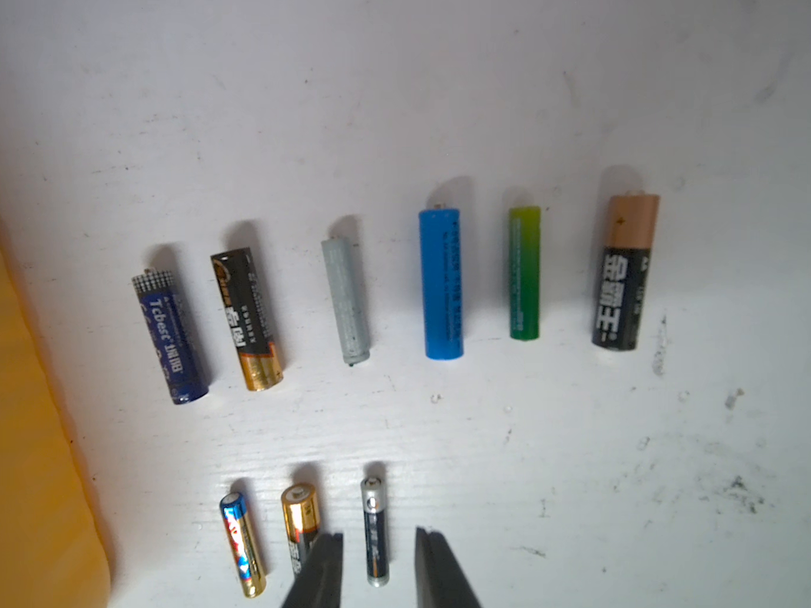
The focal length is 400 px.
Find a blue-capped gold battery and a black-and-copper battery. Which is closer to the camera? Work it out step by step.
Blue-capped gold battery: pixel (234, 508), depth ≈ 16.2 cm
Black-and-copper battery: pixel (238, 279), depth ≈ 13.8 cm
Depths: 13.8 < 16.2
Closer: black-and-copper battery
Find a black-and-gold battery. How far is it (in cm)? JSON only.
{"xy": [300, 500], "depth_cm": 15.6}
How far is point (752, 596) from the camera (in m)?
0.162
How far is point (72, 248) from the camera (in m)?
0.152
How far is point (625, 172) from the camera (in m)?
0.133
